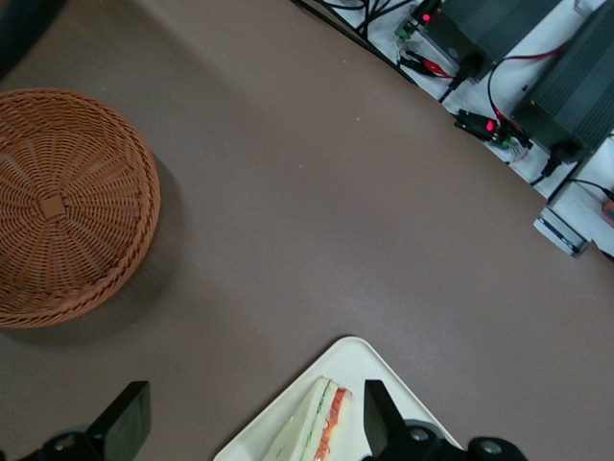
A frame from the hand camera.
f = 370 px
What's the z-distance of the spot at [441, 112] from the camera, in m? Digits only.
0.554
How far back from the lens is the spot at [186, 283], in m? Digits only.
0.494
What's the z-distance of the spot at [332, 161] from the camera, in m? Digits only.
0.531
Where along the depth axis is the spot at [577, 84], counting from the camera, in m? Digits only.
0.515
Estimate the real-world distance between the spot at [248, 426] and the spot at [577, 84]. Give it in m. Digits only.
0.640
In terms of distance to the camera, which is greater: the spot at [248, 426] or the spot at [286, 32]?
spot at [286, 32]
